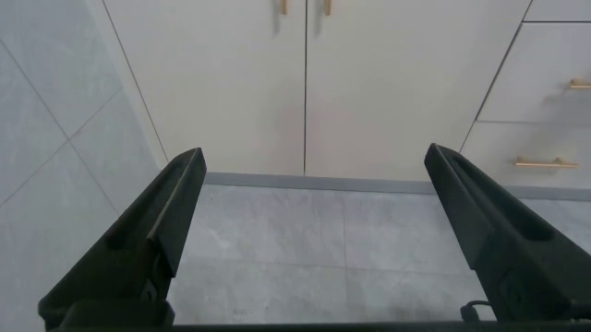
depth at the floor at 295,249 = 86 centimeters
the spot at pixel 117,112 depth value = 70 centimeters
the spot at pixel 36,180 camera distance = 50 centimeters
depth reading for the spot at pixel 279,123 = 77 centimeters
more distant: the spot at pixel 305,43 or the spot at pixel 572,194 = The spot at pixel 572,194
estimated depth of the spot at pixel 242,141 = 83 centimeters
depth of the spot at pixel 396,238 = 88 centimeters
